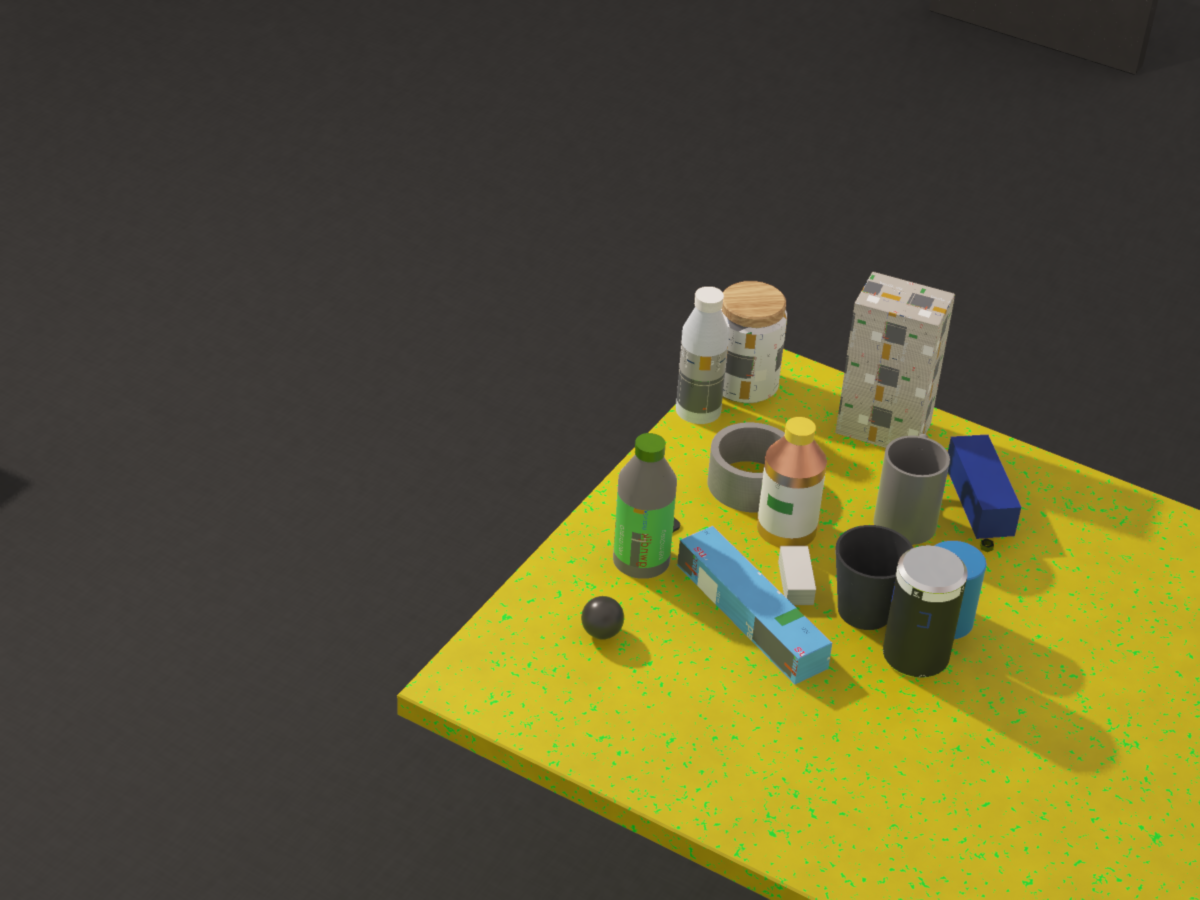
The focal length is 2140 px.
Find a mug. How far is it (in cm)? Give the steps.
Location: (912, 487)
Edges: (902, 534), (921, 434)
Apparent size = √((921 - 902)² + (534 - 434)²) = 102 px
Actual size ≈ 10.6 cm
Distance = focal length × actual size / apparent size = 2140 × 10.6 / 102 = 222.4 cm
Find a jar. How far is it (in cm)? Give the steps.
Location: (753, 340)
Edges: (754, 281), (754, 402)
Apparent size = 402 - 281 = 121 px
Actual size ≈ 13.6 cm
Distance = focal length × actual size / apparent size = 2140 × 13.6 / 121 = 240.5 cm
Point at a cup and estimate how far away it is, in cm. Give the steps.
Location: (867, 574)
Edges: (847, 623), (880, 526)
Apparent size = √((880 - 847)² + (623 - 526)²) = 102 px
Actual size ≈ 10.3 cm
Distance = focal length × actual size / apparent size = 2140 × 10.3 / 102 = 216.1 cm
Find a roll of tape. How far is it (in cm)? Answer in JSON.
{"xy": [739, 449], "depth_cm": 231.5}
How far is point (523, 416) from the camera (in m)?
3.418
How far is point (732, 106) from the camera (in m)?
4.190
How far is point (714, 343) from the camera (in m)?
2.305
